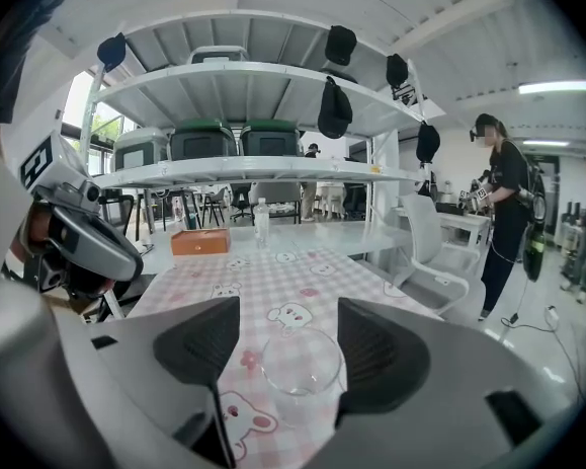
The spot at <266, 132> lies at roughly 62.3 centimeters from the camera.
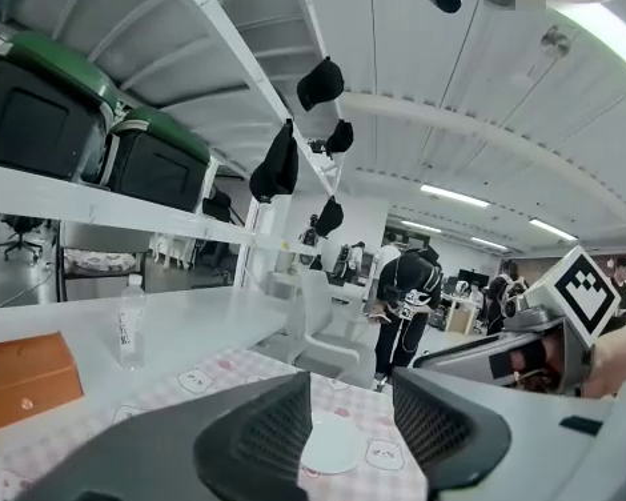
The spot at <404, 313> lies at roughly 127.6 centimeters from the camera.
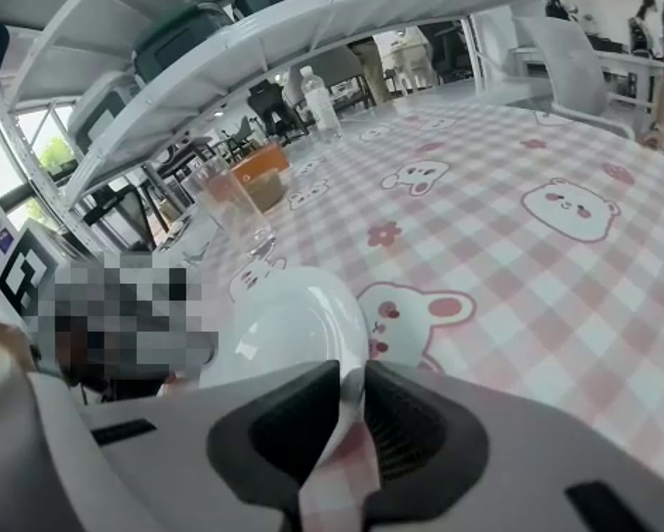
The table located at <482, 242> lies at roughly 13.8 centimeters from the camera.
